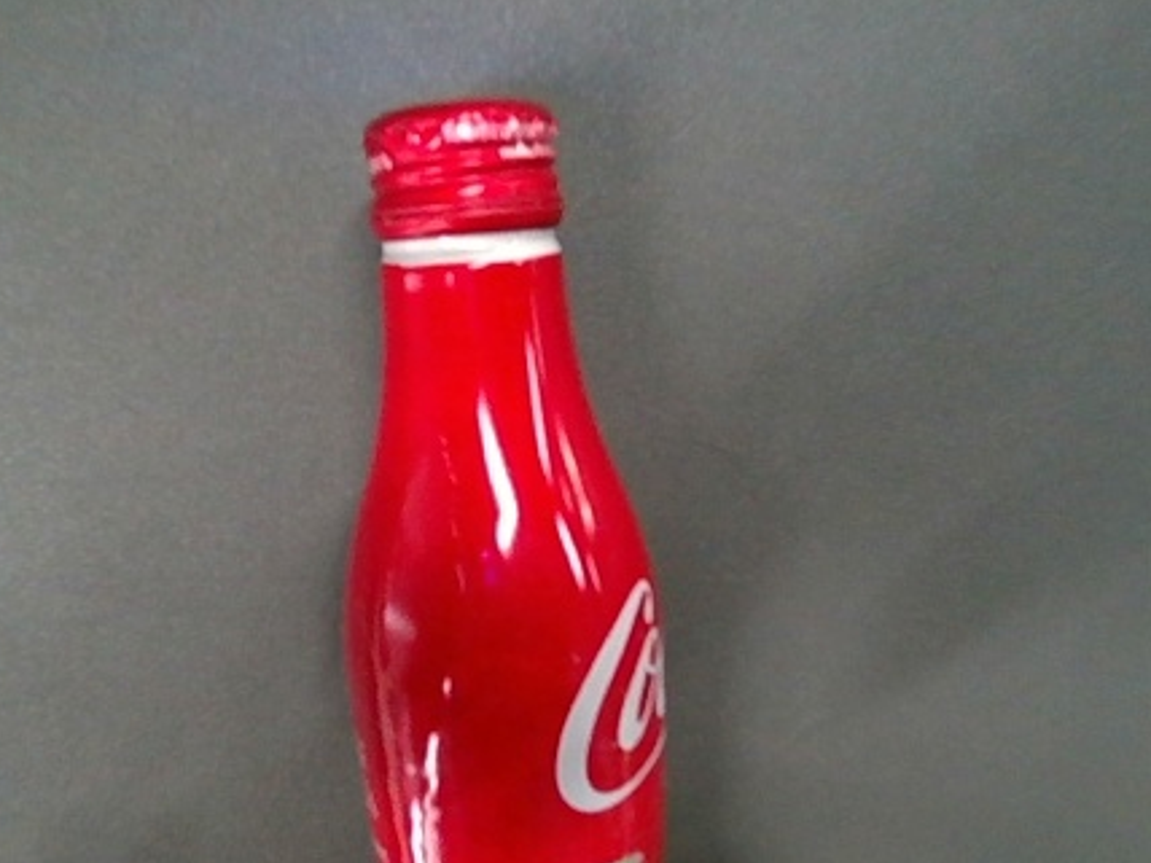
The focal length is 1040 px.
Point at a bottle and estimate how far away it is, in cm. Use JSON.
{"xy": [506, 651], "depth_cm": 14.4}
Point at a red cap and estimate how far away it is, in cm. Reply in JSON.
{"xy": [469, 165], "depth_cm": 13.9}
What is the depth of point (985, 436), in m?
0.192
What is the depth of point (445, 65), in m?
0.171
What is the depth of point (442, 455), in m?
0.144
